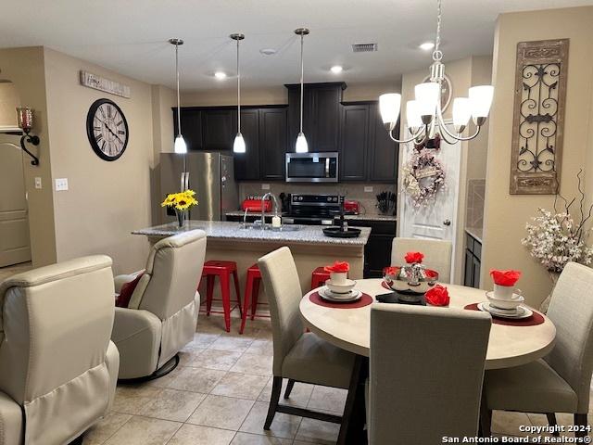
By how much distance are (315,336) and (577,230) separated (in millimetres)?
2226

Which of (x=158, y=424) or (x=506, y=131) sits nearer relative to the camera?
(x=158, y=424)

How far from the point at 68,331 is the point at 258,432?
1.12m

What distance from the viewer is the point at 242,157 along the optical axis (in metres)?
5.70

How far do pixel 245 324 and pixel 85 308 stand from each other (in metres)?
1.89

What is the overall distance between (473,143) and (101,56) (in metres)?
4.03

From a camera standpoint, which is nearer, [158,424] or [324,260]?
[158,424]

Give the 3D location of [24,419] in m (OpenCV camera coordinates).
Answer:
(-1.14, 0.83, 1.66)

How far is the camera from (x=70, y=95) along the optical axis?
4.16 metres

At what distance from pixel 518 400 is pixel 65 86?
15.3 feet

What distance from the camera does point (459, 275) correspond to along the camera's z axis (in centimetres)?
434

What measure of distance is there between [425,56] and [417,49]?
0.27 metres

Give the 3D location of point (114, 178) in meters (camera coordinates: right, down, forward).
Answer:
(-2.24, -0.54, 4.86)

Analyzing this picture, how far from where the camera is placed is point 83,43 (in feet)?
12.3

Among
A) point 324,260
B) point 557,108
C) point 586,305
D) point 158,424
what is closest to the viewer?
point 586,305

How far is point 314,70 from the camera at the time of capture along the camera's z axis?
4.70 m

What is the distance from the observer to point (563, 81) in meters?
2.94

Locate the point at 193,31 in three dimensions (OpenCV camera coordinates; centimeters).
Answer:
(-90, -166, 343)

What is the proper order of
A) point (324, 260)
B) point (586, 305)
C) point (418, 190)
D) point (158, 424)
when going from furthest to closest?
1. point (418, 190)
2. point (324, 260)
3. point (158, 424)
4. point (586, 305)

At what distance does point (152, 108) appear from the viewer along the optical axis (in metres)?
5.58

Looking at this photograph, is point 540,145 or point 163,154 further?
point 163,154

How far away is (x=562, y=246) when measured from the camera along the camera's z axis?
2916mm

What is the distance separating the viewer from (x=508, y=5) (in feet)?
9.37
